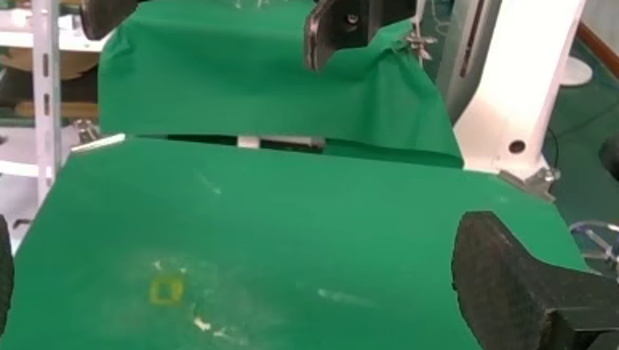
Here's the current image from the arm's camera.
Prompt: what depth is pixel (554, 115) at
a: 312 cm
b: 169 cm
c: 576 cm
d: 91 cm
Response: a

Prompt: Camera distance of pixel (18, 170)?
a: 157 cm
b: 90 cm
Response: a

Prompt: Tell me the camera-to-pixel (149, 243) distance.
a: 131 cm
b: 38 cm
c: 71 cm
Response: c

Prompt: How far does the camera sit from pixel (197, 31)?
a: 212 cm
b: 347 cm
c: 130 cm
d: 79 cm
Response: c

